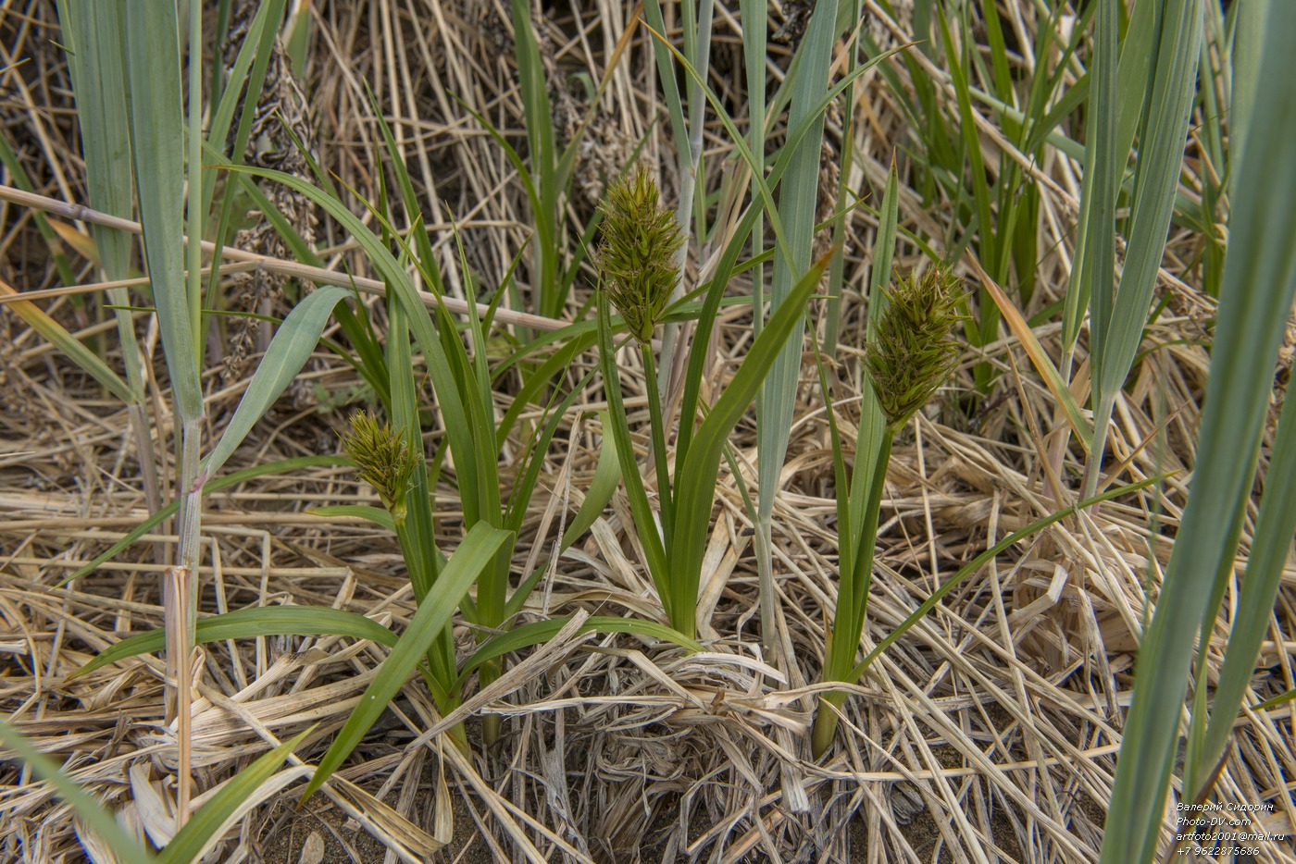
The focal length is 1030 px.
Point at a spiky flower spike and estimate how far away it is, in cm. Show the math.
Location: (638, 252)
Edges: (635, 166), (644, 343)
Apparent span = √((644 - 635)² + (343 - 166)²) = 177 px
True span ≈ 5.4 cm
Depth = focal length · true span / apparent span = 1030 · 5.4 / 177 = 31.4 cm
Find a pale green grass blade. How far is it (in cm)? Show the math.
Location: (715, 447)
Edges: (673, 623), (826, 258)
Apparent span = √((826 - 673)² + (623 - 258)²) = 396 px
True span ≈ 13.3 cm
Depth = focal length · true span / apparent span = 1030 · 13.3 / 396 = 34.6 cm
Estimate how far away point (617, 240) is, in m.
0.31
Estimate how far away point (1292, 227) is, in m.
0.22
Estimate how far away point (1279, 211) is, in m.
0.22
